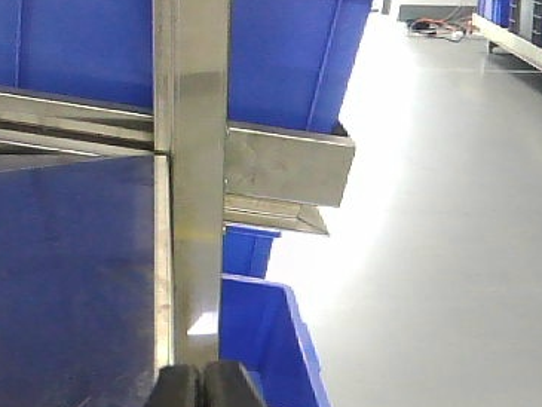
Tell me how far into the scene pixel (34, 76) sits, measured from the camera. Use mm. 709
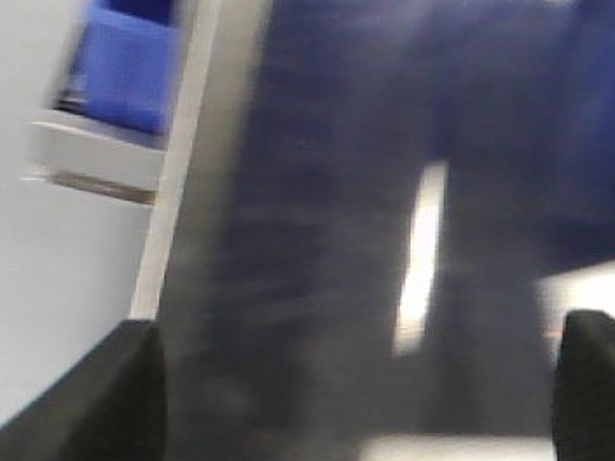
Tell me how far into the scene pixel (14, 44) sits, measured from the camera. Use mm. 1456
